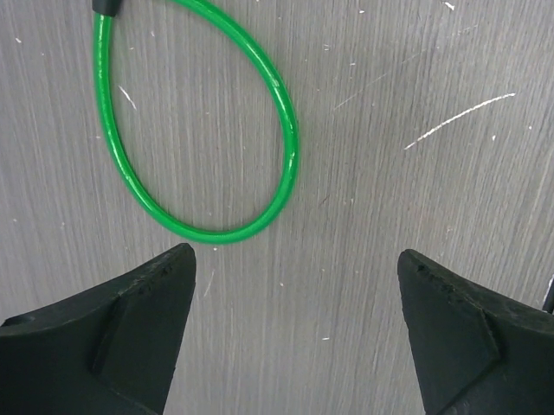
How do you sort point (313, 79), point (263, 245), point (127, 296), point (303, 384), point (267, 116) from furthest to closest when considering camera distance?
point (303, 384)
point (263, 245)
point (267, 116)
point (313, 79)
point (127, 296)

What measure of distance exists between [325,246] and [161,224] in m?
0.160

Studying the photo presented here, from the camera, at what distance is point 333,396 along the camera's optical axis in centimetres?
38.2

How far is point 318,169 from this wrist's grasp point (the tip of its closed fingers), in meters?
0.167

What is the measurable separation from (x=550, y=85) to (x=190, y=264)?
9.89 inches

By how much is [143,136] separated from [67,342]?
12.14 inches

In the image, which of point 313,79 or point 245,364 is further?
point 245,364

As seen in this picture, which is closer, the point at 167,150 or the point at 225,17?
the point at 225,17

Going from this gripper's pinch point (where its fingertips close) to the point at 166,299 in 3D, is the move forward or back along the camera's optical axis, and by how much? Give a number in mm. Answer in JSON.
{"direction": "back", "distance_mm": 31}

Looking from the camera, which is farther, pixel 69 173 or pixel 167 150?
pixel 69 173

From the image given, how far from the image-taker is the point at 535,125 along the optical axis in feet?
0.796

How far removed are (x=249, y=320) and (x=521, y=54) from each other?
0.323 meters

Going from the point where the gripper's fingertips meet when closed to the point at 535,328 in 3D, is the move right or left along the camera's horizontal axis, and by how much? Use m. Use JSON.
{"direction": "right", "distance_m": 0.040}

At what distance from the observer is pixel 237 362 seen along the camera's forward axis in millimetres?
411

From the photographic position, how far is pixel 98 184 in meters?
0.390

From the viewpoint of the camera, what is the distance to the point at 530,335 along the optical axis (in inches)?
2.39

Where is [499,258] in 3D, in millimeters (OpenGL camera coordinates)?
(174, -40, -280)

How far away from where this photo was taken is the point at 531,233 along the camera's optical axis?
0.873 feet

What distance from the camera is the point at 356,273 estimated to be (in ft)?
1.070

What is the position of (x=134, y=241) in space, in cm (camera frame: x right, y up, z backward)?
(-14.8, -3.6, -40.0)

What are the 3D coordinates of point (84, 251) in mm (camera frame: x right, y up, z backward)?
(-215, -49, -430)

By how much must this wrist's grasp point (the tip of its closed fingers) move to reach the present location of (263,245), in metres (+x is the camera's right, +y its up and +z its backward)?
(-0.019, -0.016, -0.199)

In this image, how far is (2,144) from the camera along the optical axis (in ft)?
1.367

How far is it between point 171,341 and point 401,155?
219 millimetres

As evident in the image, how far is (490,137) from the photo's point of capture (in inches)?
10.02

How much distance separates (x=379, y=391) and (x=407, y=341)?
0.069 metres

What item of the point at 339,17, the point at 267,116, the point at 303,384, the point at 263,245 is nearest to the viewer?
the point at 339,17
